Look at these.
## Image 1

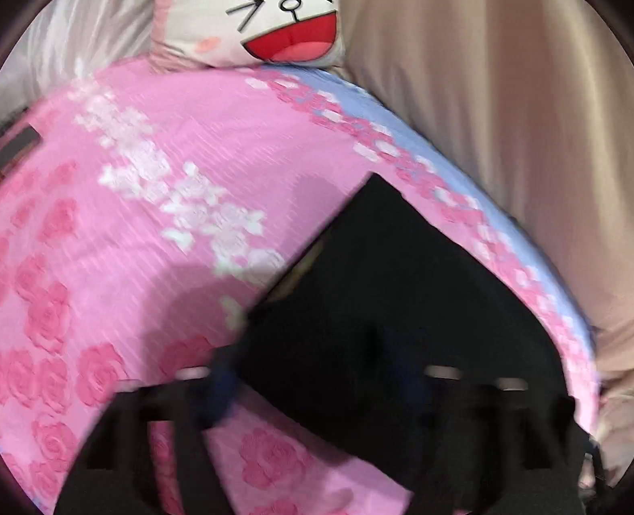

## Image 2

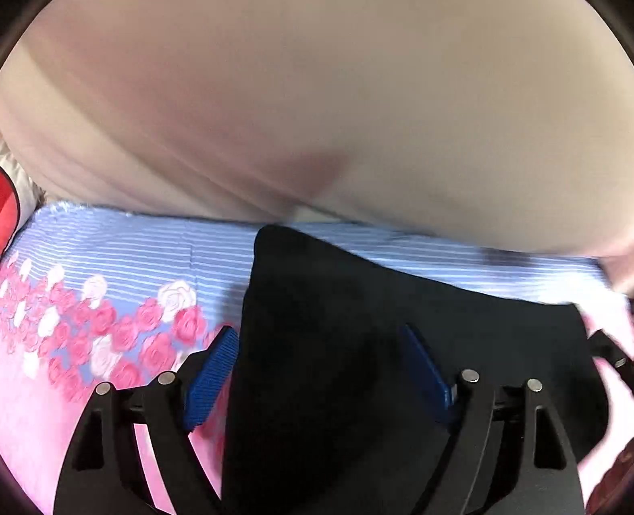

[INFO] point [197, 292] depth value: 17.3 cm
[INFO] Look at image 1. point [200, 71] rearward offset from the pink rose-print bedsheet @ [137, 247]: 15.1 cm
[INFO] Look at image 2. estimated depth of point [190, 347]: 14.6 cm
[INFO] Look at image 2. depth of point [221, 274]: 18.5 cm
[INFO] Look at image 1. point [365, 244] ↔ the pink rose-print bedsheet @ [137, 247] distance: 14.1 cm
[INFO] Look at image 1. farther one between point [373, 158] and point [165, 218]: point [373, 158]
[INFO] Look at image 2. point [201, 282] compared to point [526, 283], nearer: point [201, 282]
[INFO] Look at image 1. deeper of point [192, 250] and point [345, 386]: point [192, 250]
